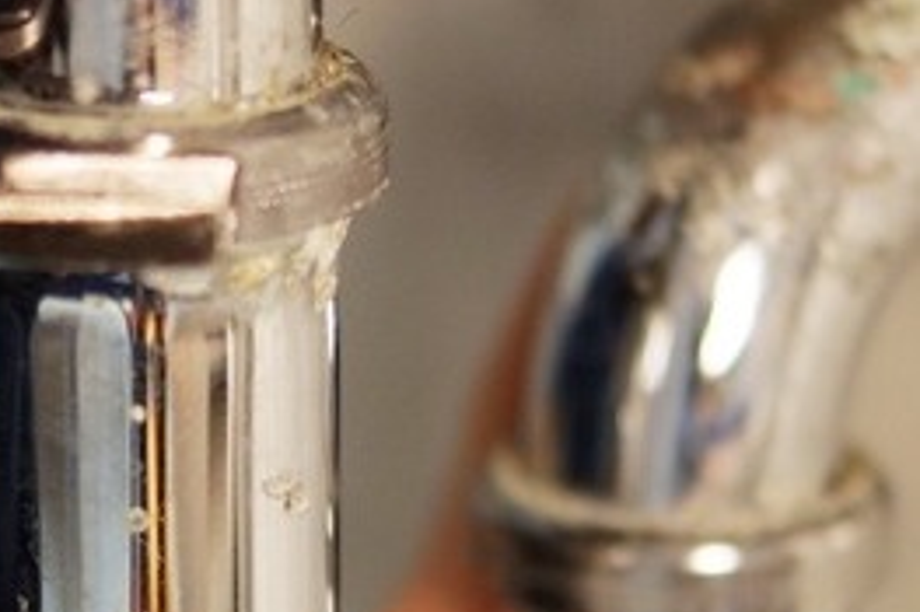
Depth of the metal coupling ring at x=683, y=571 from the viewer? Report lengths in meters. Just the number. 0.508
